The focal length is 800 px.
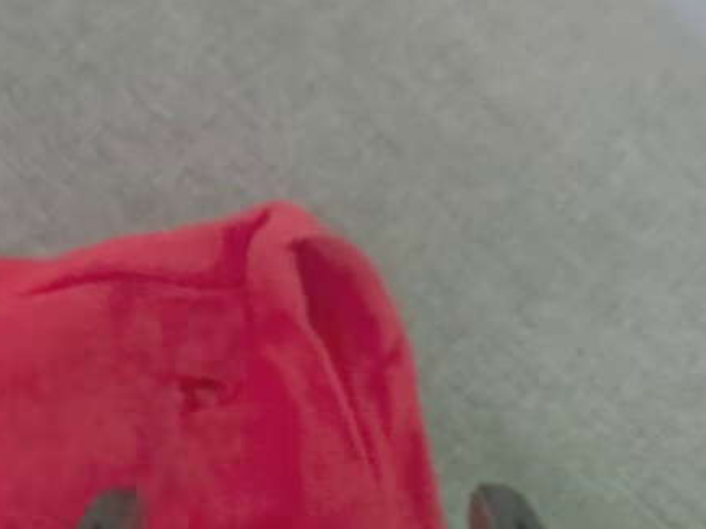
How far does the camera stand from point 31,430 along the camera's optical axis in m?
0.12

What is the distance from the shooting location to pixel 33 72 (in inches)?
5.95

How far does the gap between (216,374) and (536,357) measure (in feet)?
0.22

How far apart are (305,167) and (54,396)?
0.07m

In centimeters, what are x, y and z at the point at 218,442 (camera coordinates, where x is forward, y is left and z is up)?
(12.6, 2.2, -2.9)

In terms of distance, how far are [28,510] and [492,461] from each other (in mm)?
82

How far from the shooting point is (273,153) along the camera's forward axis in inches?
6.28

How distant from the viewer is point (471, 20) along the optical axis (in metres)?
0.19

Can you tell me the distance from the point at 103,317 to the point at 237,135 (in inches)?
1.92

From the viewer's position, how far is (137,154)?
0.15 meters

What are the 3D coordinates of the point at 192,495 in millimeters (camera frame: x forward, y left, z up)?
(122, 25, -37)

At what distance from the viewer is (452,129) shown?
0.574 feet

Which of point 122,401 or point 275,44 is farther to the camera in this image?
point 275,44

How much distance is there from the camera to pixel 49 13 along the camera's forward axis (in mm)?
157

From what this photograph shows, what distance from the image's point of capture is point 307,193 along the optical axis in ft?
0.52

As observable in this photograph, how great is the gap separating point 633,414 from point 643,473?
12 mm

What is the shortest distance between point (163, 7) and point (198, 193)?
0.136 feet

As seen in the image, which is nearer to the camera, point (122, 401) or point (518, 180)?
point (122, 401)

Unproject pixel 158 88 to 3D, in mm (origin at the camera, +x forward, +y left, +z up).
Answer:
(158, 38, 34)

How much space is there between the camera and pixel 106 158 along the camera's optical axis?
0.487ft
